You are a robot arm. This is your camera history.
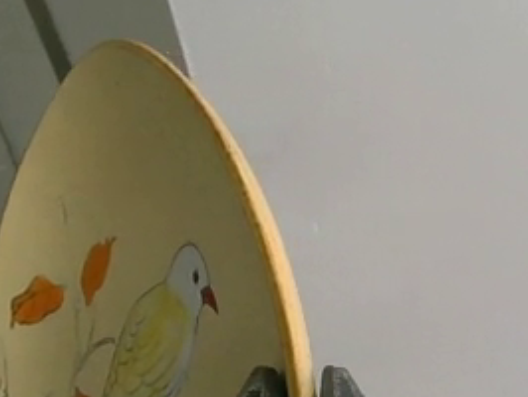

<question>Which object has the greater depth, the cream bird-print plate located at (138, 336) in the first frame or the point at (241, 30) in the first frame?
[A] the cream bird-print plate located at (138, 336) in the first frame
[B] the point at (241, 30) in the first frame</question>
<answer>B</answer>
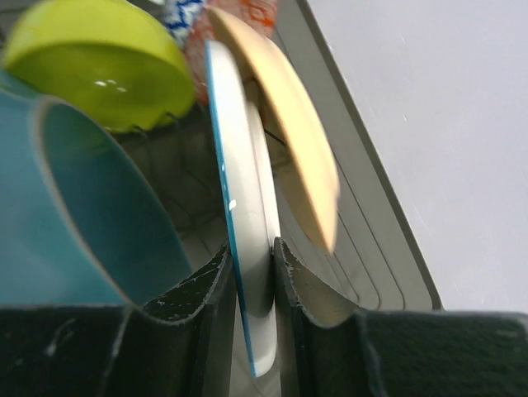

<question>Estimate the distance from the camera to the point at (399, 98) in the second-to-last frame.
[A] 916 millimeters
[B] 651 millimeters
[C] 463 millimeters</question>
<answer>C</answer>
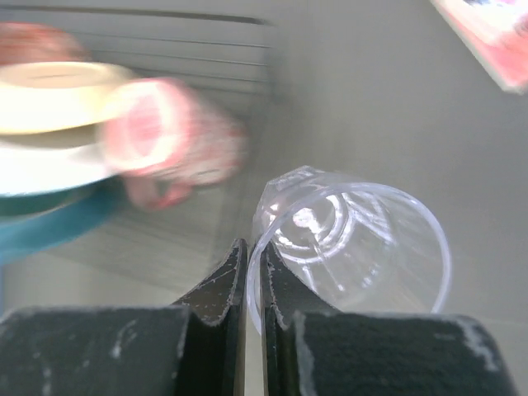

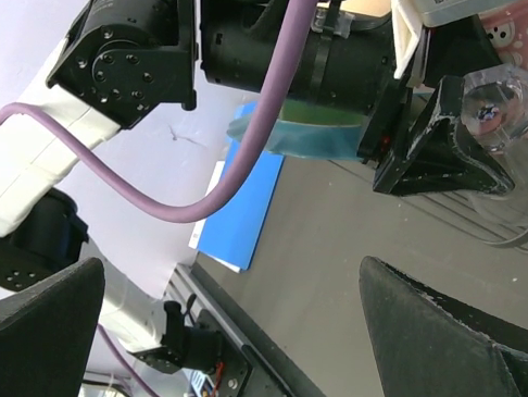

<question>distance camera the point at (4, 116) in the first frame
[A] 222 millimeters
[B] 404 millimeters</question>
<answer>B</answer>
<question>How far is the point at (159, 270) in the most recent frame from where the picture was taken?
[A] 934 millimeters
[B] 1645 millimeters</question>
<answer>A</answer>
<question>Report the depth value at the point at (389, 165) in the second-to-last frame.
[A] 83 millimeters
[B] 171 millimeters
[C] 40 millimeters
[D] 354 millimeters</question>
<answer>D</answer>
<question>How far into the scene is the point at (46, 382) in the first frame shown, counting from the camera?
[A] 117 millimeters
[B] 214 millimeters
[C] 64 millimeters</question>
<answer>B</answer>
